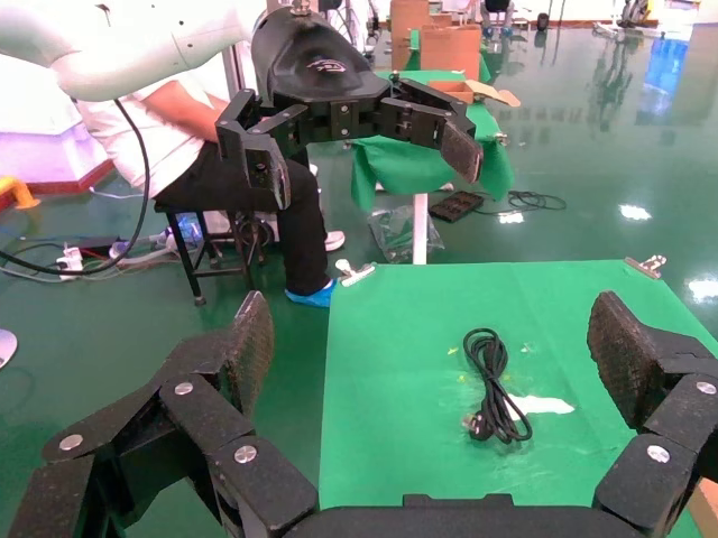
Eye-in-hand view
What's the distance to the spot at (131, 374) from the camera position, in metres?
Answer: 1.701
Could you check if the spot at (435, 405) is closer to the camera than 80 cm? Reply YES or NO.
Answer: YES
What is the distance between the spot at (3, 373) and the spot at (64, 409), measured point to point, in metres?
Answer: 0.321
